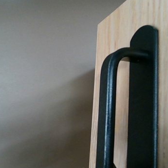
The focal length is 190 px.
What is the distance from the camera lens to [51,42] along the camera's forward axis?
391mm

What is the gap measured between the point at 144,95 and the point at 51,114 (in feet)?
0.838

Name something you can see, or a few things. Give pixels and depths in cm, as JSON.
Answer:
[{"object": "handle", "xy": [111, 130], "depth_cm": 12.6}]

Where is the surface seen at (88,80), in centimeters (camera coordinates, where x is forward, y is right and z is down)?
(41.5, 0.8, -0.7)

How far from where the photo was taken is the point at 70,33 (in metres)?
0.408

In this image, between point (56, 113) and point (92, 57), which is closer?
point (56, 113)

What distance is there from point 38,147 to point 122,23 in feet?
0.904

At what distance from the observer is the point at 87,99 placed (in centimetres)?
41.1

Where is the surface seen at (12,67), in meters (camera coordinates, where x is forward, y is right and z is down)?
(0.355, -0.139, -0.032)

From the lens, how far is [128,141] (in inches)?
6.30

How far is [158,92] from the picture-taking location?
144mm

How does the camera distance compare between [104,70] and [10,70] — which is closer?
[104,70]

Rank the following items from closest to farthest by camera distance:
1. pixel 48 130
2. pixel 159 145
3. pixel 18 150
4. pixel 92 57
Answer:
1. pixel 159 145
2. pixel 18 150
3. pixel 48 130
4. pixel 92 57

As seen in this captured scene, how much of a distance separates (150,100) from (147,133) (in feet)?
0.081

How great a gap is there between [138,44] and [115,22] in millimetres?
55

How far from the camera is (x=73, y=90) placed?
399 mm

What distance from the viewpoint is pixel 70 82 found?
39.8cm

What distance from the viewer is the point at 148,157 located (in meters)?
0.138
